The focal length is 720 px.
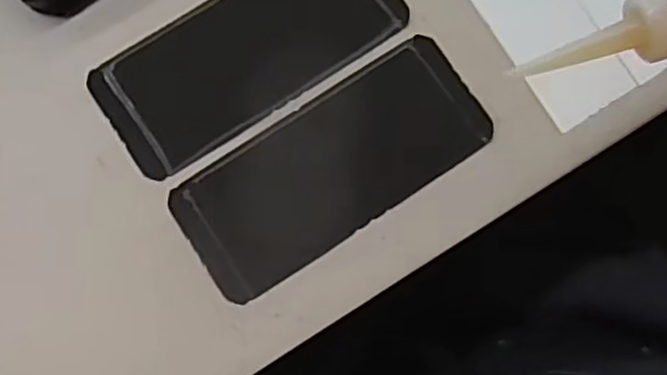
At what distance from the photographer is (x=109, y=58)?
387 mm

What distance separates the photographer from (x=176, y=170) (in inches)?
15.02

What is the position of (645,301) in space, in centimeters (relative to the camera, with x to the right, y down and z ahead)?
(21.5, 7.8, 48.1)

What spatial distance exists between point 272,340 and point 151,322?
0.061 meters

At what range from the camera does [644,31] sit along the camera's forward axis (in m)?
0.275

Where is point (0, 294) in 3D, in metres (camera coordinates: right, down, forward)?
(-0.164, 0.052, 0.376)

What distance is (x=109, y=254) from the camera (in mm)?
379

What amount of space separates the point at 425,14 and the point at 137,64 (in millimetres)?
156

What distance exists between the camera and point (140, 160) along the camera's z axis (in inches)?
15.01

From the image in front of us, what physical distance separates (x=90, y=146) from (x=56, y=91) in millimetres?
34

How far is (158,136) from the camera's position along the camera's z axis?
383 mm

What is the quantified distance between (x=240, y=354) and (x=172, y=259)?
2.34 inches

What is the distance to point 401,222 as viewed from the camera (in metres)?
0.376

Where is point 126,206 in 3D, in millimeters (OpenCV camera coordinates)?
(-105, 9, 380)

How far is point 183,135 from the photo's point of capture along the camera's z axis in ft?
1.255

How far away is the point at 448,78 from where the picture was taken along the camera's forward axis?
384mm

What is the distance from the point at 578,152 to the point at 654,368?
18.1 centimetres

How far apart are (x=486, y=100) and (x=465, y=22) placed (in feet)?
0.149
